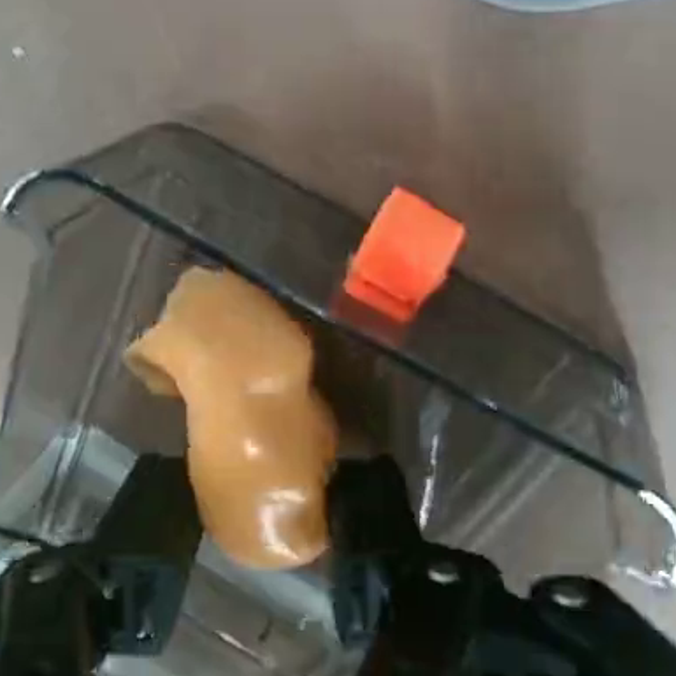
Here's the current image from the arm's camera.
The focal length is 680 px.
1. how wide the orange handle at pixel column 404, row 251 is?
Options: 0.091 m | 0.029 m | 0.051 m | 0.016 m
0.016 m
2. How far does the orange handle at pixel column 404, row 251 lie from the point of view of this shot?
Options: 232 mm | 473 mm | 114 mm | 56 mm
114 mm
